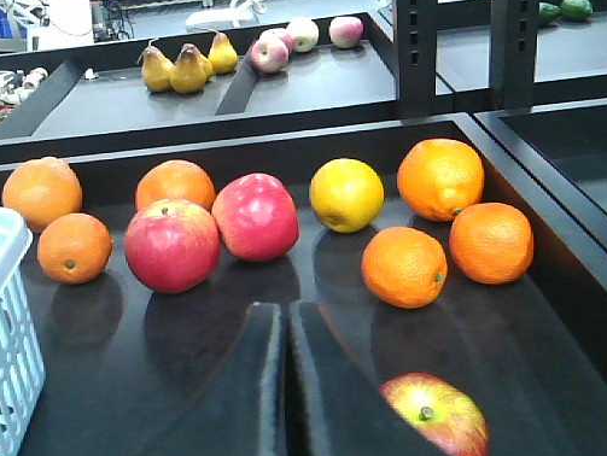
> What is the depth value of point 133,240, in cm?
Point 133,240 sits about 59.0 centimeters away.
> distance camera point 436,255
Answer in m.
0.533 meters from the camera.
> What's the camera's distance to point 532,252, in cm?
Depth: 55.6 centimeters.
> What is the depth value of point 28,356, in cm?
I'd say 46.1 centimeters.
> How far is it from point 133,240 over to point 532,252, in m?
Looks like 0.379 meters.
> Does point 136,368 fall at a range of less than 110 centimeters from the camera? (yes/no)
Yes
